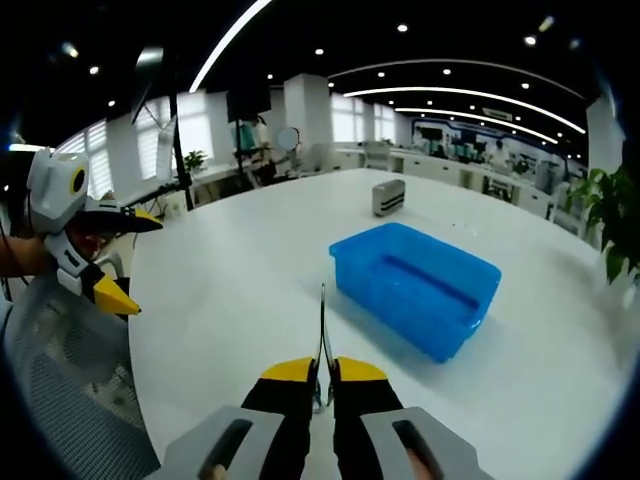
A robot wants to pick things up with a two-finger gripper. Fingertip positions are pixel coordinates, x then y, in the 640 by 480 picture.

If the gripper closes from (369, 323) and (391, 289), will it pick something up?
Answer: Yes

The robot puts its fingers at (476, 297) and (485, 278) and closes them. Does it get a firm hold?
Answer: No

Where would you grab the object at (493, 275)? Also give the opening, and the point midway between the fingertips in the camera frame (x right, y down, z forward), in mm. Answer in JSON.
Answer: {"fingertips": [[467, 308], [491, 326]], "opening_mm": 35, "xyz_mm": [156, 60, 162]}

